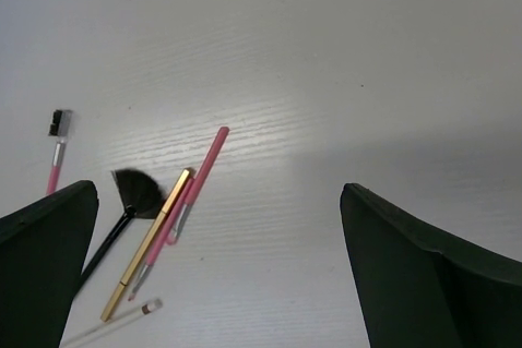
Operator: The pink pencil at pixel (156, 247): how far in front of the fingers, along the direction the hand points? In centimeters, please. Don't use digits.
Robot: Seven centimetres
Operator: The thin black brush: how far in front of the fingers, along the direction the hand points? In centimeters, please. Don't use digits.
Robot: Eleven centimetres
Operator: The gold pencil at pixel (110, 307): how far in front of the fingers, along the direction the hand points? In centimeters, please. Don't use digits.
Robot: Four centimetres
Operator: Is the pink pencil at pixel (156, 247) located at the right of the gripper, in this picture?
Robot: No
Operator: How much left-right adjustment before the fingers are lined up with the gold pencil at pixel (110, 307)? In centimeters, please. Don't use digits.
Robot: Left ten centimetres
